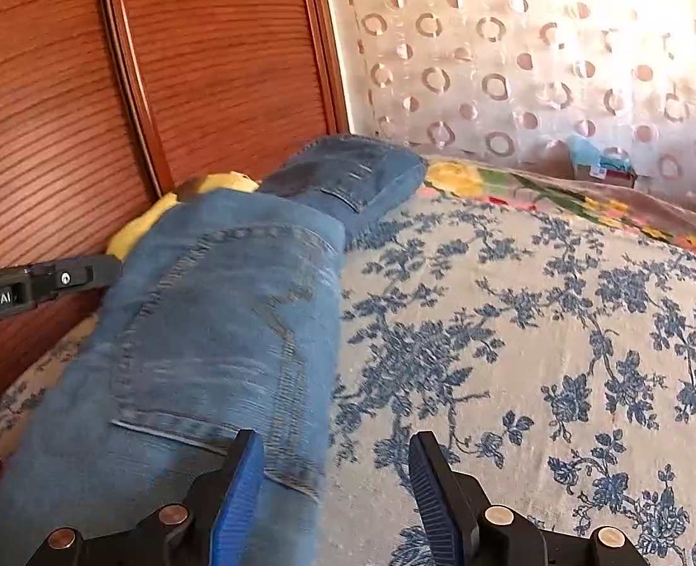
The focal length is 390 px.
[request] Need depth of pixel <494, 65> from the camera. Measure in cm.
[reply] 168.1 cm from the camera.
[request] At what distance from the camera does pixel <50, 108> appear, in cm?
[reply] The camera is 52.4 cm from pixel <50, 108>.
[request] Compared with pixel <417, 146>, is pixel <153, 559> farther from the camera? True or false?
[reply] False.
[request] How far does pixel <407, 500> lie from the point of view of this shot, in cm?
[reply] About 15.0 cm from the camera.
